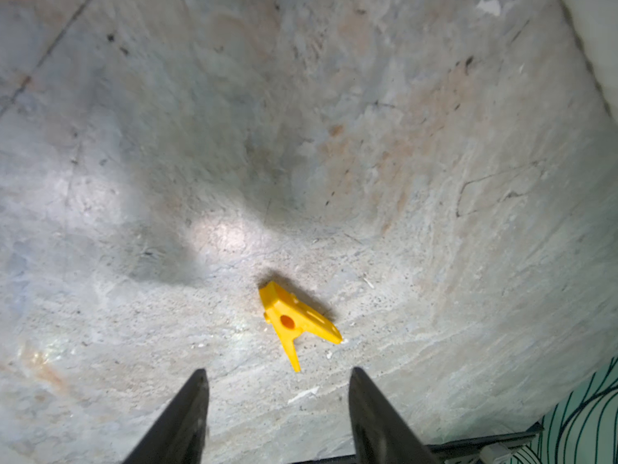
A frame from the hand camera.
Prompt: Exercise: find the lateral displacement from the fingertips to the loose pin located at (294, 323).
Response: Right 0.8 cm

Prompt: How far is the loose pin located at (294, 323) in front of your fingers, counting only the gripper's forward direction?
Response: 3.7 cm

